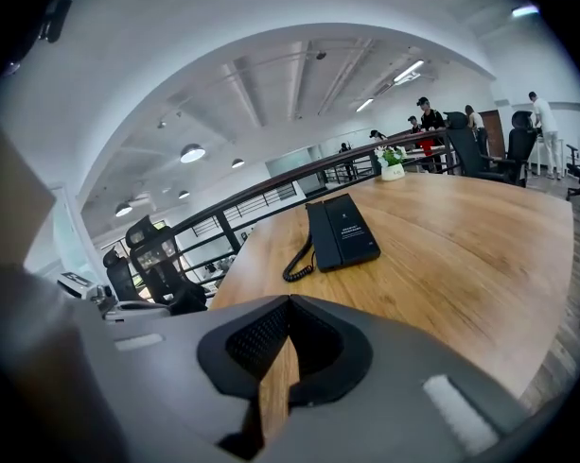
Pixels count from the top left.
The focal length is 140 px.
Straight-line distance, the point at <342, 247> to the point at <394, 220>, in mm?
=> 203 millimetres
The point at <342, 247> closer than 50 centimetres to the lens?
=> yes
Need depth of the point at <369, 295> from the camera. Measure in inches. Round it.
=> 8 inches
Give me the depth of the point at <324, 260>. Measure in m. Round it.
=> 0.27 metres
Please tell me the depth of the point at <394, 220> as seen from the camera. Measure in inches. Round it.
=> 13 inches
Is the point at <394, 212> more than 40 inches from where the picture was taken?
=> no
